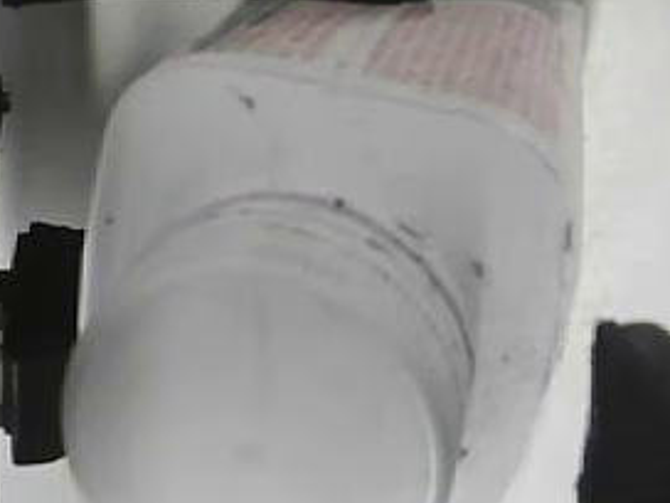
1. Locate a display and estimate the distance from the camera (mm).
I can't spot any display.
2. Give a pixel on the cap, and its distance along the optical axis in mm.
262,442, 107 mm
